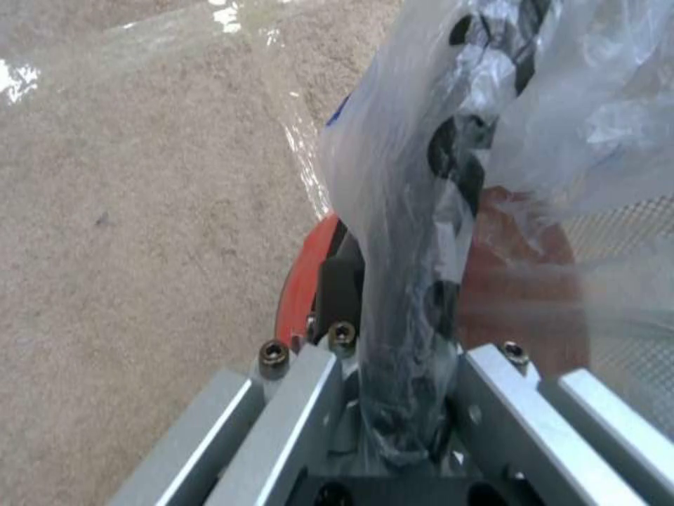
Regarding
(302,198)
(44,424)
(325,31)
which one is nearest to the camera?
(44,424)

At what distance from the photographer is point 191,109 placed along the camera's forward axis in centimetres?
39.0

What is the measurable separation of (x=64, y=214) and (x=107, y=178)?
46mm

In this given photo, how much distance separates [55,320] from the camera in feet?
1.042

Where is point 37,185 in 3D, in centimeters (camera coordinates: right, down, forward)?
(-29.4, -4.7, 32.9)

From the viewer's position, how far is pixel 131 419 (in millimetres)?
328

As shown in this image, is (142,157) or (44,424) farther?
(142,157)

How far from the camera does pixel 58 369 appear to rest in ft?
1.027

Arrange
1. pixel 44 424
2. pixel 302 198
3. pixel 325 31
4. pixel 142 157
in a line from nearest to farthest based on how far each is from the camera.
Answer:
pixel 44 424, pixel 142 157, pixel 302 198, pixel 325 31

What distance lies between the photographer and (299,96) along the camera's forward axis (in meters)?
0.445

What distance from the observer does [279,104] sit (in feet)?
1.413

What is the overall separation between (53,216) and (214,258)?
153 mm

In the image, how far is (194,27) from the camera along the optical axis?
0.407 meters

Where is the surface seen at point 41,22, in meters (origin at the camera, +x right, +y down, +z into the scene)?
(-0.309, -0.178, 0.353)

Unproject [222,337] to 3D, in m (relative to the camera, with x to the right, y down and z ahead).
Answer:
(-0.124, 0.070, 0.366)

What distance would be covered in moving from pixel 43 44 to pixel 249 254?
0.868 feet

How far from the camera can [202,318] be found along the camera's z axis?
1.182 ft

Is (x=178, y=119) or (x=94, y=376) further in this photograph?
(x=178, y=119)

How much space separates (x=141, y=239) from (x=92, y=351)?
0.091 meters

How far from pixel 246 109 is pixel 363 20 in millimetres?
215

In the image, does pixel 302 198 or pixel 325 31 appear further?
pixel 325 31

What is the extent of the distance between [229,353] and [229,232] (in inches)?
3.93

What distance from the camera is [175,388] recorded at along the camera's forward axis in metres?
0.344
